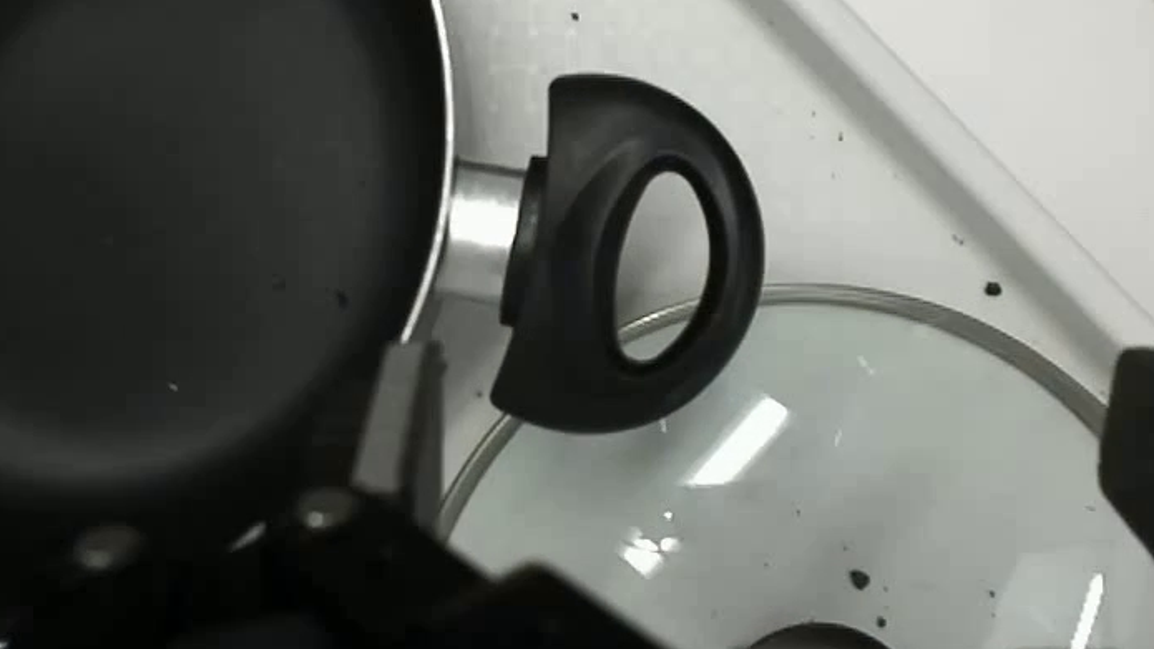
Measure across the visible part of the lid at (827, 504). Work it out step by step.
True span ≈ 9.9 cm
Endpoints: (823, 621), (836, 304)
Span in the image = sqrt((836 - 823)^2 + (621 - 304)^2) = 317 px
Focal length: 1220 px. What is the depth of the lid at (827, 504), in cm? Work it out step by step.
Depth = focal length * true span / span in the image = 1220 * 9.9 / 317 = 38.1 cm
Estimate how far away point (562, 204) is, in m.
0.271
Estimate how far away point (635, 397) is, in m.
0.277
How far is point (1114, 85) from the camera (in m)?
0.387
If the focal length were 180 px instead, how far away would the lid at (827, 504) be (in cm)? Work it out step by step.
Depth = focal length * true span / span in the image = 180 * 9.9 / 317 = 5.6 cm
